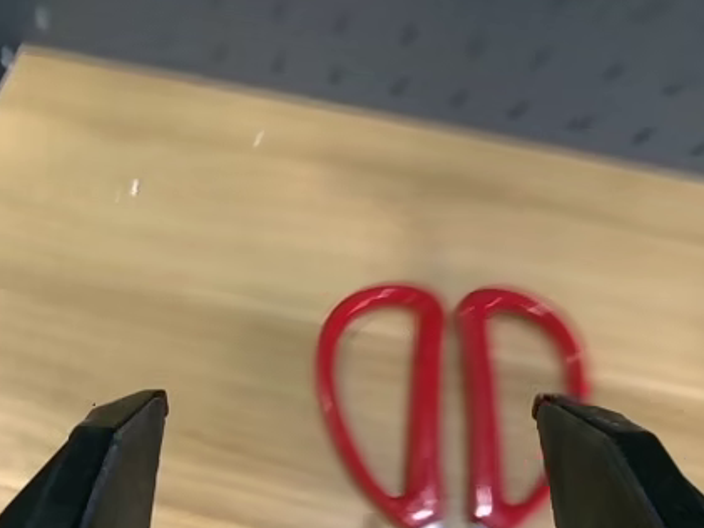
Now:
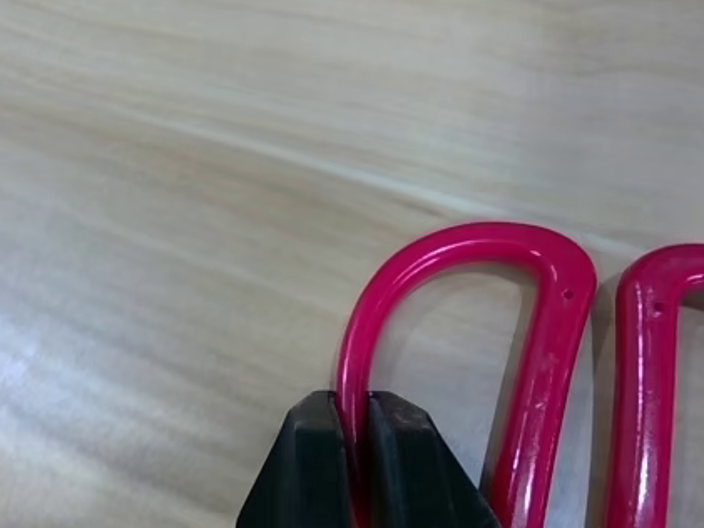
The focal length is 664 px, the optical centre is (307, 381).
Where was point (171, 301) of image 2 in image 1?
[206, 403]
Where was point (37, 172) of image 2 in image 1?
[101, 329]
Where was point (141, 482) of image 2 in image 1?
[206, 515]
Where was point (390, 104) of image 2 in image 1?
[321, 272]
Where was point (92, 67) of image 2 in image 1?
[126, 258]
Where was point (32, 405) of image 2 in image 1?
hidden
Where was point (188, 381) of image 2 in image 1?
[225, 451]
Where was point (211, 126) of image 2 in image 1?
[212, 292]
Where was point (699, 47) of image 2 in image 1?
[490, 231]
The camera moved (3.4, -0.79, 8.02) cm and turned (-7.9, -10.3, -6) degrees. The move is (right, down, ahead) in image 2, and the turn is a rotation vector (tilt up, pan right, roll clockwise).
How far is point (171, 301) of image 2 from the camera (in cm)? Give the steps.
Match in image 1: (206, 403)
Lens distortion: small
Without the rotation = (206, 403) rotated by (7.9, 10.3, 6) degrees = (329, 307)
Parallax in x = 329 − 171 = 158 px
Pixels from centre = 329 − 307 = 22 px
Depth = (focal length × move right − pixels from centre × move ahead) ÷ parallax = (664 × 3.4 − 22 × 8.02) ÷ 158 = (2257.6 − 176.44) ÷ 158 = 2081.16 ÷ 158 = 13.2 cm
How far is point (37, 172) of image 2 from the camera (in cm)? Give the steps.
Match in image 1: (101, 329)
Lens distortion: small
Without the rotation = (101, 329) rotated by (7.9, 10.3, 6) degrees = (234, 224)
Parallax in x = 234 − 37 = 197 px
Pixels from centre = 234 − 307 = -73 px
Depth = (focal length × move right − pixels from centre × move ahead) ÷ parallax = (664 × 3.4 − (-73) × 8.02) ÷ 197 = (2257.6 − (-585.46)) ÷ 197 = 2843.06 ÷ 197 = 14.4 cm
